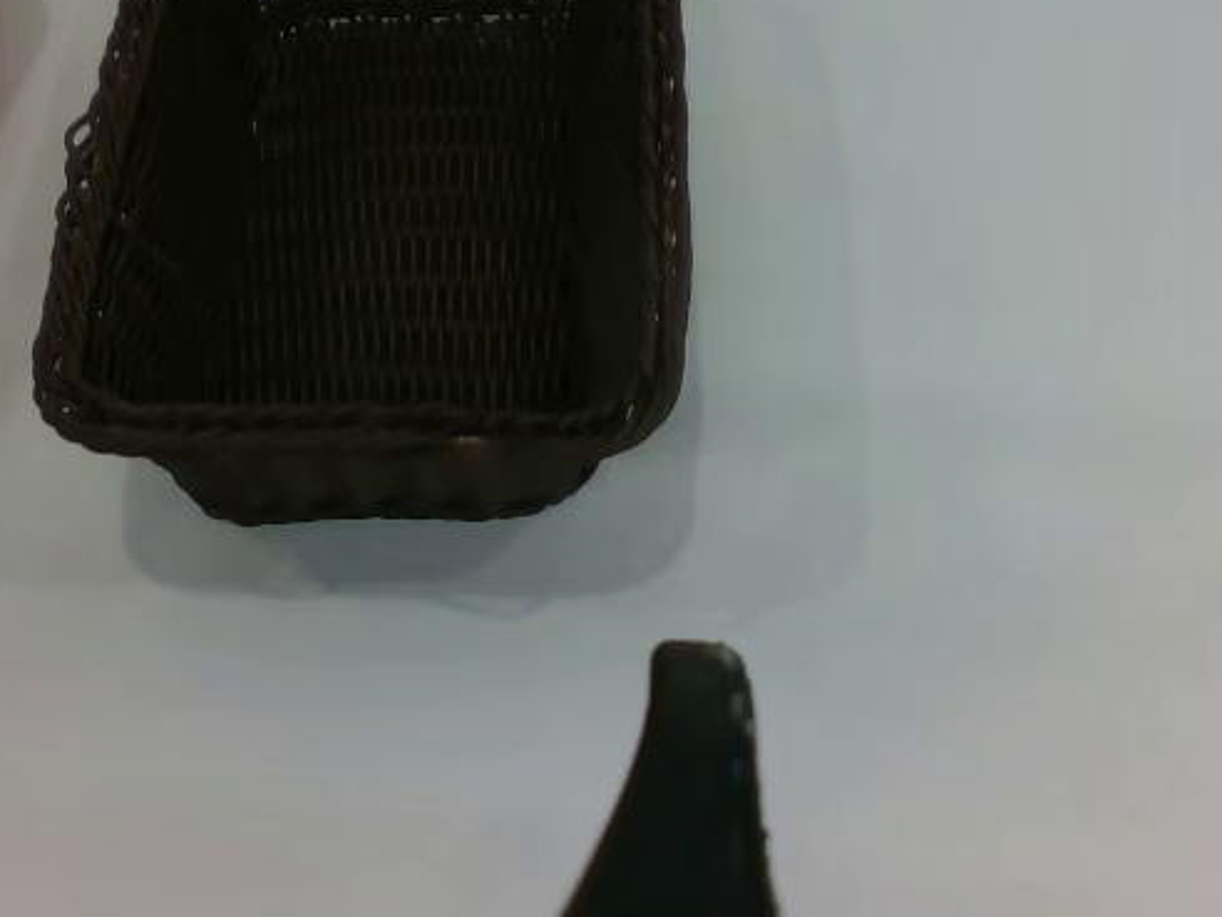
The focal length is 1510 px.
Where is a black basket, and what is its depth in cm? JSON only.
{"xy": [386, 175], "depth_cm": 59.9}
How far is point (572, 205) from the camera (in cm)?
58.7
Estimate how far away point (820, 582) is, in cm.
50.7
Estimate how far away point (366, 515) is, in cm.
51.0
